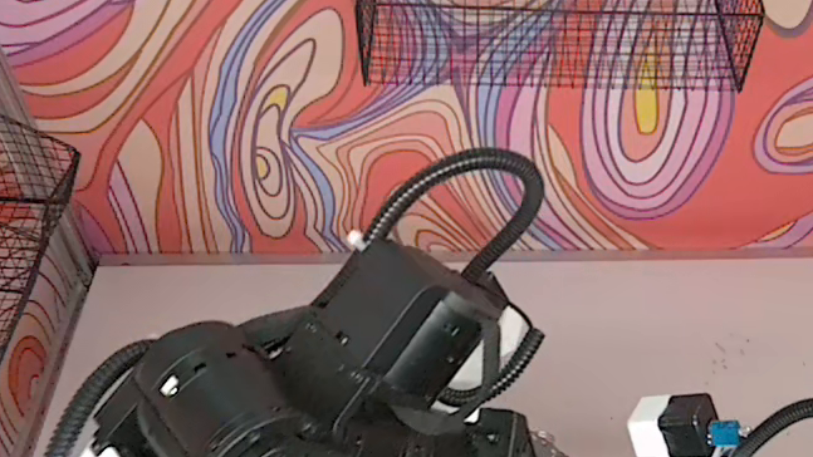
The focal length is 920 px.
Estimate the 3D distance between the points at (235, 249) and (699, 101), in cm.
64.7
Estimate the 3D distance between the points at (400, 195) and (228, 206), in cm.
86.1
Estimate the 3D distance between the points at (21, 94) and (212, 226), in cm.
27.5
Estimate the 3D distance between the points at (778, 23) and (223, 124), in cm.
66.6
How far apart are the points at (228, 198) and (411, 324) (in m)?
0.874
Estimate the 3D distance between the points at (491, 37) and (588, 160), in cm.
21.4
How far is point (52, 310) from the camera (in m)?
1.213
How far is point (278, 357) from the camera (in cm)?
42.9
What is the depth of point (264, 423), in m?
0.361
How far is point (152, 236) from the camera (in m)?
1.256
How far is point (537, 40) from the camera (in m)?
1.049
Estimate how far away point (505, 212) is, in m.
1.238
